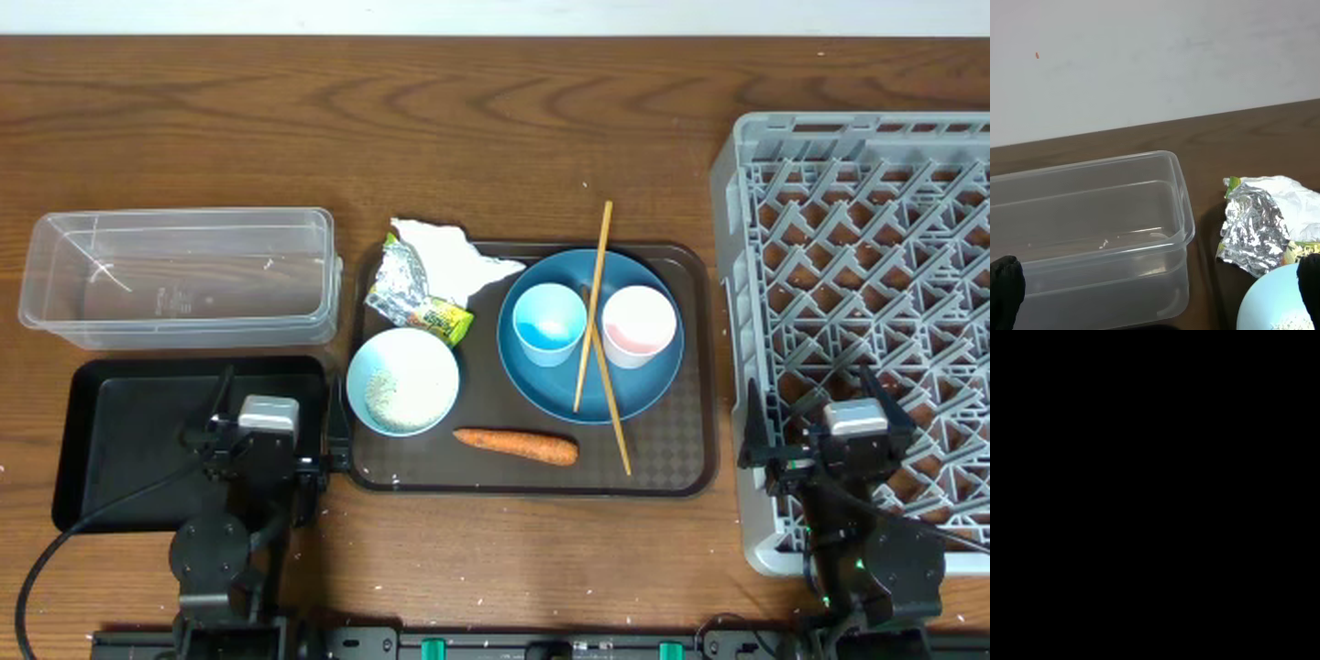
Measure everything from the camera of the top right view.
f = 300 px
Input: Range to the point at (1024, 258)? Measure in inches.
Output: 13.5 in
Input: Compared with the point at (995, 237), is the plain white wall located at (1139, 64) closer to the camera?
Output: no
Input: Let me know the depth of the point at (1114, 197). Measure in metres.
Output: 0.327 m
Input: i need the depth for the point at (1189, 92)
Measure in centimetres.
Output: 57.5 cm
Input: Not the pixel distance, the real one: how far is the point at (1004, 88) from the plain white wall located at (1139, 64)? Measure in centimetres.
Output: 26.0 cm
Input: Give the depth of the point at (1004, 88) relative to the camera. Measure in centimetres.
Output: 56.2 cm
